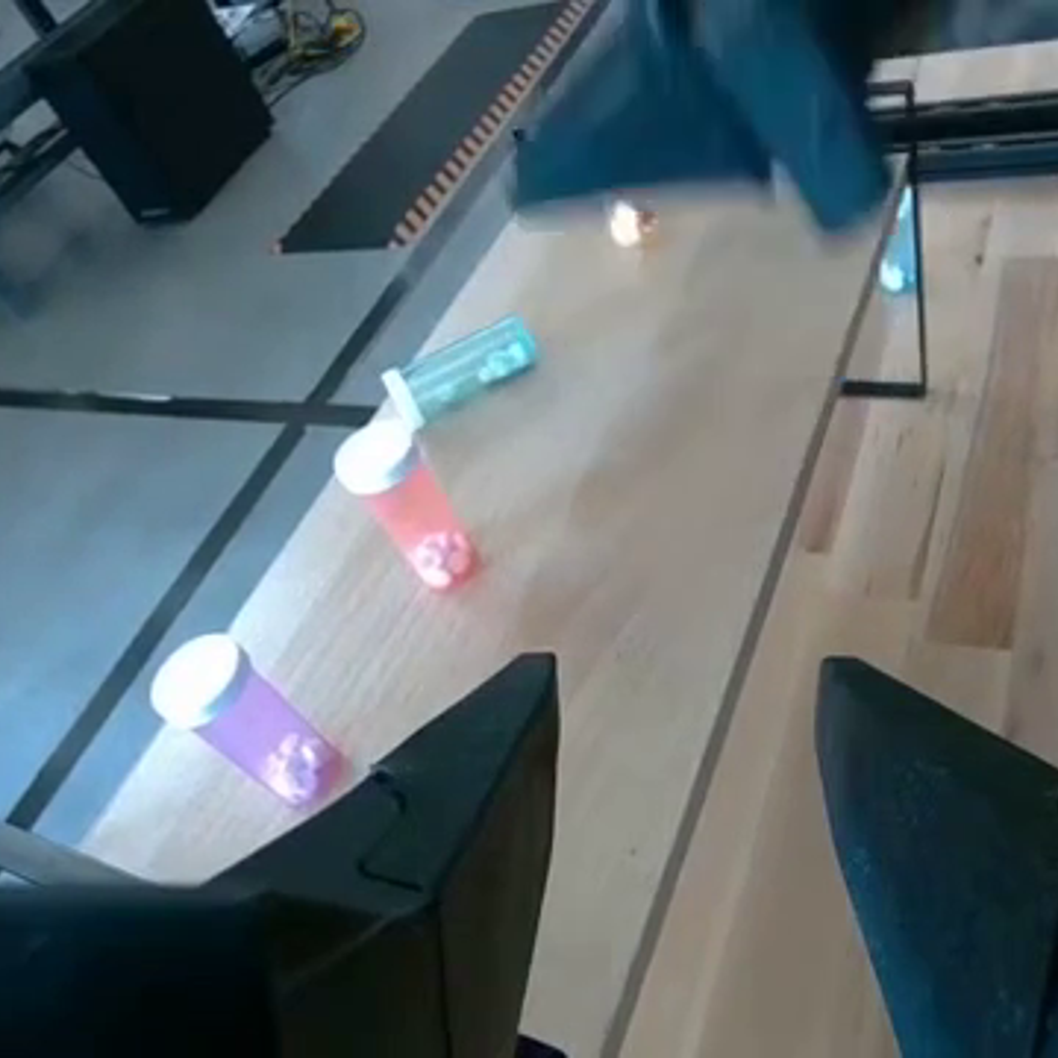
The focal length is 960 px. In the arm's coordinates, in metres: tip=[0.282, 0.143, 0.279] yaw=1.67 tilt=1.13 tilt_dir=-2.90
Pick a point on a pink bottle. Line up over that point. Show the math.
Pink bottle: at (386, 474)
Spot straight below the gripper: below the picture
Error right in the picture: about -0.113 m
Error up in the picture: about 0.160 m
Picture right, in the arm's axes = (cos(yaw), sin(yaw)) = (cos(1.67), sin(1.67)) = (-0.099, 0.995)
Picture up, in the arm's axes = (-sin(yaw), cos(yaw)) = (-0.995, -0.099)
Move = error right * picture right + error up * picture up = -0.113 * (-0.099, 0.995) + 0.160 * (-0.995, -0.099) = (-0.148, -0.128) m
New position = tip + move = (0.282, 0.143) + (-0.148, -0.128) = (0.134, 0.015) m
Distance to move = sqrt((-0.148)^2 + (-0.128)^2) = 0.196 m
Lined up to begin with (within 0.02 m)? 0.196 >= 0.02, so no
